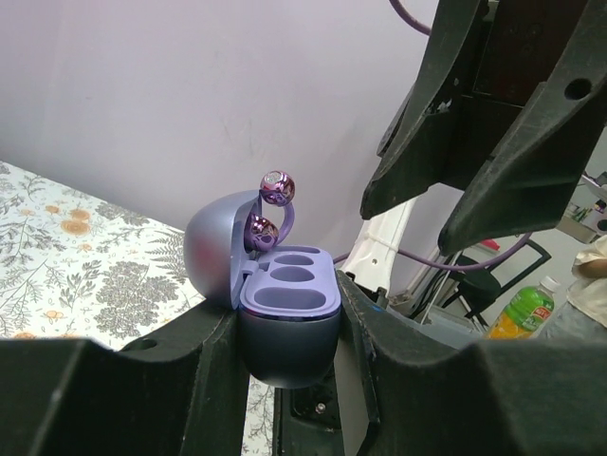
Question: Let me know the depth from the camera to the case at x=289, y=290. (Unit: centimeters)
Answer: Roughly 10.0 cm from the viewpoint.

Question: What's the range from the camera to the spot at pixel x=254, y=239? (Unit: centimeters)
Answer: Roughly 12.2 cm.

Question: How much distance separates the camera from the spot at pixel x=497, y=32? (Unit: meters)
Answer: The spot at pixel x=497, y=32 sits about 0.179 m away.

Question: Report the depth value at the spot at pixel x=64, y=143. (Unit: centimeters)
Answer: I'd say 67.3 cm.

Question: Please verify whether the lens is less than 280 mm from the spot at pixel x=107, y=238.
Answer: No.

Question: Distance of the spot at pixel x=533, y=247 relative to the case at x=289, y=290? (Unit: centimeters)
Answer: Best guess: 208.3 cm.

